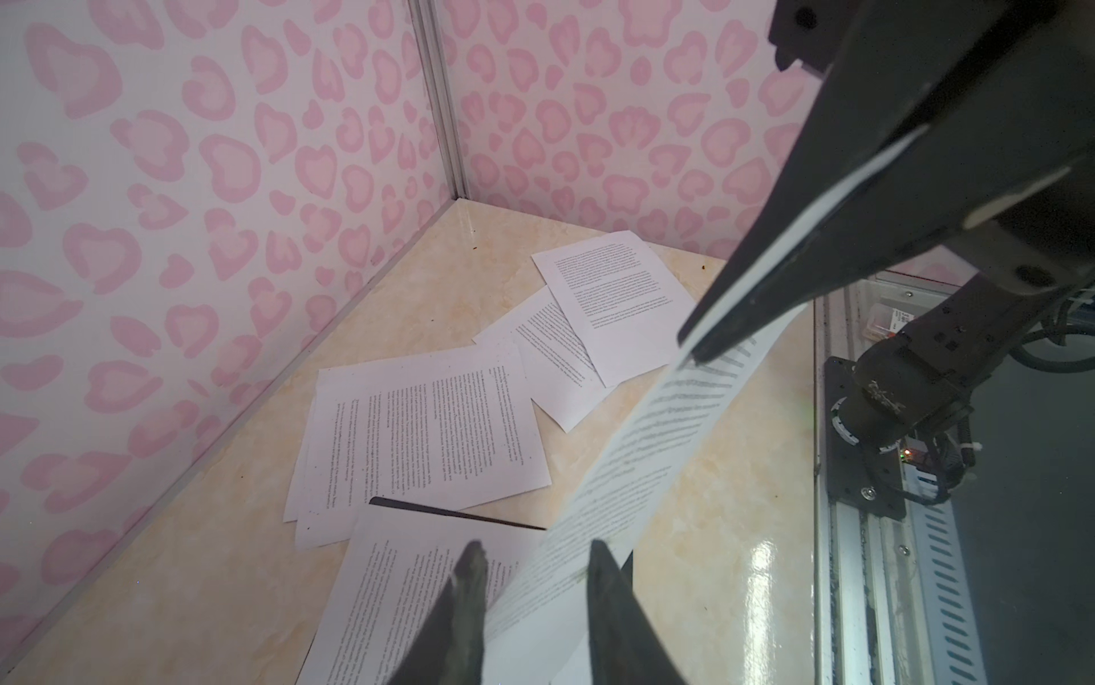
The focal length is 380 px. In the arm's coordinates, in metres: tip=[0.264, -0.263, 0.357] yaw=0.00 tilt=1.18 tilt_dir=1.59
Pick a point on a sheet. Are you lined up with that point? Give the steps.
Sheet: pixel (568, 389)
Spot straight below the gripper: (551, 663)
Gap right in the picture ≈ 0.036 m
Gap up in the picture ≈ 0.283 m
Picture right, in the arm's axes = (cos(yaw), sin(yaw)) = (cos(0.00), sin(0.00)) = (1.000, 0.000)
Picture up, in the arm's axes = (-sin(yaw), cos(yaw)) = (0.000, 1.000)
Move = gap right × picture right + gap up × picture up = 0.036 × (1.000, 0.000) + 0.283 × (0.000, 1.000) = (0.036, 0.283) m
Goal = tip + move = (0.264, -0.263) + (0.036, 0.283) = (0.300, 0.020) m
Distance to move = √(0.036² + 0.283²) = 0.285 m
Lined up (within 0.02 m)? 0.285 ≥ 0.02, so no
